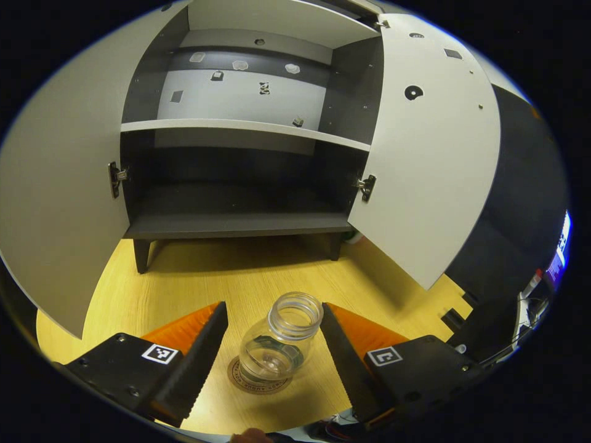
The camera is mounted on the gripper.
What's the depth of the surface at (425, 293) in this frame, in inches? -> That's 16.5 in.
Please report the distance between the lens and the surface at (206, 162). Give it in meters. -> 0.472 m from the camera.
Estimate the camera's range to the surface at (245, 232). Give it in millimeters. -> Estimated at 314 mm.
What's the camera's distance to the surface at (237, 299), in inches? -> I'd estimate 12.7 in.
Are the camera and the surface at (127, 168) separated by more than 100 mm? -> Yes
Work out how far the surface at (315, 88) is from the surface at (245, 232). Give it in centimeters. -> About 51.8 cm apart.
